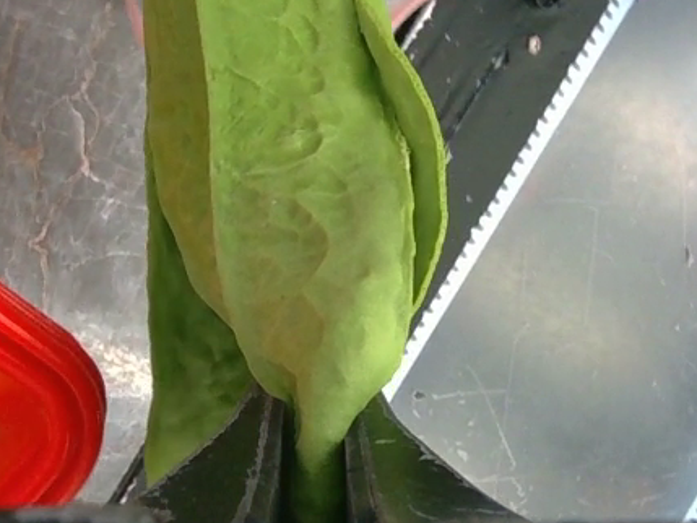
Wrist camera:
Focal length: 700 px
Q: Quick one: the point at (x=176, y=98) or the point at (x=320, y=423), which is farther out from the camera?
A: The point at (x=176, y=98).
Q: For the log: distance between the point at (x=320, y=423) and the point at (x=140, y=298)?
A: Around 12.4 inches.
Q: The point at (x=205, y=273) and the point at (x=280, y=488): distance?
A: Around 2.3 inches.
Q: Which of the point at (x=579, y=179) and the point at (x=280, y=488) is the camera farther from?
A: The point at (x=579, y=179).
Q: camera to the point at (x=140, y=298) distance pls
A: Around 15.6 inches.
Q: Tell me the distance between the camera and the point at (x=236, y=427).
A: Around 3.9 inches.
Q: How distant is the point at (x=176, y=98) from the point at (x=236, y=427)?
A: Around 2.7 inches.
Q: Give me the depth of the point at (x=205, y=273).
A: Around 5.1 inches.
